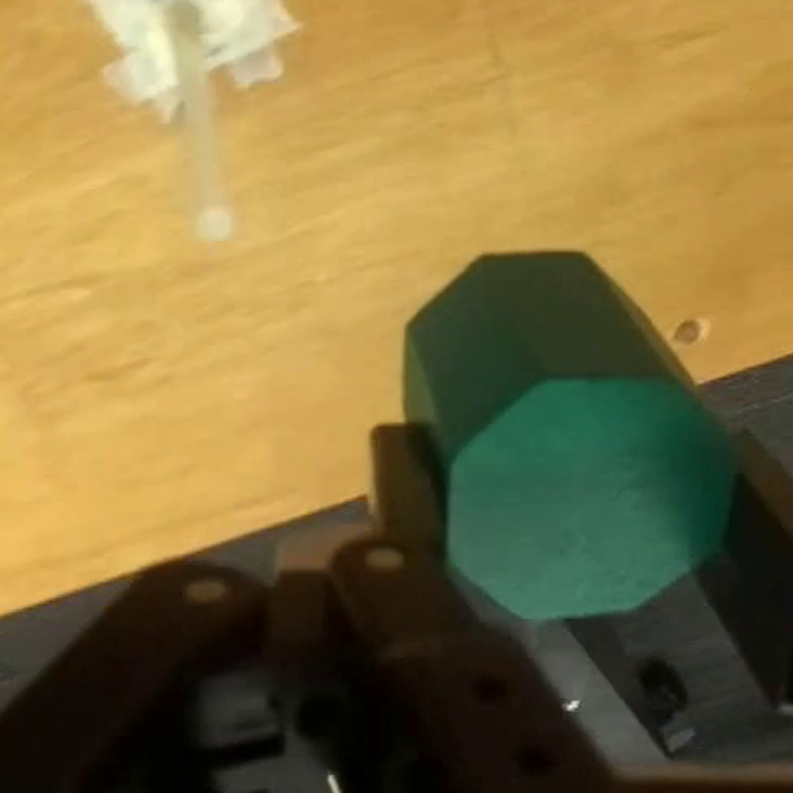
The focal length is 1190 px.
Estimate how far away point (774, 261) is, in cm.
37.6
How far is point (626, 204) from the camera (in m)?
0.355
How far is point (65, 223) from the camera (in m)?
0.330
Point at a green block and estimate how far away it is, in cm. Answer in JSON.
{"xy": [580, 445], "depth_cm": 14.5}
